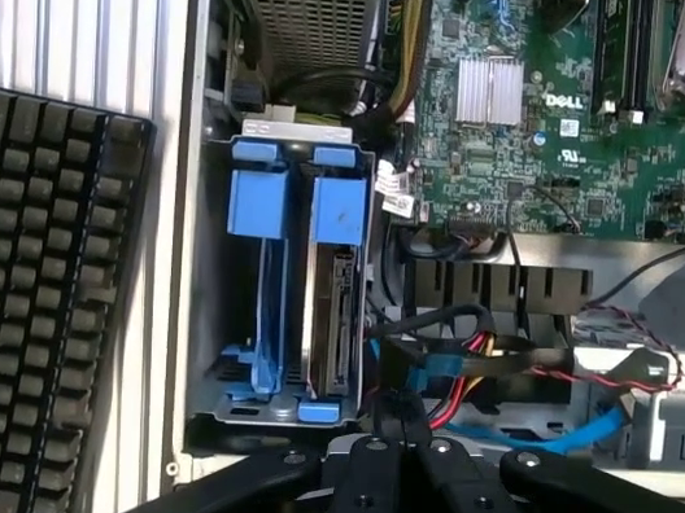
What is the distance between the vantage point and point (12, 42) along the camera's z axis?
0.36 m

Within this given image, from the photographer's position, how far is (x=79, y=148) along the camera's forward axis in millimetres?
327

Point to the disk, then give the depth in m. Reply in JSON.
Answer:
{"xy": [334, 323], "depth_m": 0.218}

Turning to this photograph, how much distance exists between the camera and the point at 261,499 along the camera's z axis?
0.304ft

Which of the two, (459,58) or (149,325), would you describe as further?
(149,325)

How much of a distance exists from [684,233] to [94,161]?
405mm

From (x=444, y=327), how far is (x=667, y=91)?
0.790 feet

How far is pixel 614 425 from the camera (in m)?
0.22

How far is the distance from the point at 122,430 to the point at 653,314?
0.37 metres

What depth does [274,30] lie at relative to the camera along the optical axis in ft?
0.79

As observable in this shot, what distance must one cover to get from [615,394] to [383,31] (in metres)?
0.25

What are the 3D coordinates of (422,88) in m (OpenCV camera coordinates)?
(0.054, -0.114, 0.344)

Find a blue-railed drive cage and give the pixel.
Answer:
(204,310)

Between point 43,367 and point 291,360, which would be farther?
point 43,367

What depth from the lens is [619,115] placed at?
33.1 cm

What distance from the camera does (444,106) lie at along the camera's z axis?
34.6cm

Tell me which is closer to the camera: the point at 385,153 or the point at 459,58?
the point at 385,153

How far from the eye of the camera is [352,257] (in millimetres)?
216

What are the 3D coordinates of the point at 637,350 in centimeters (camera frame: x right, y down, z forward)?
(13.5, 4.3, 22.8)
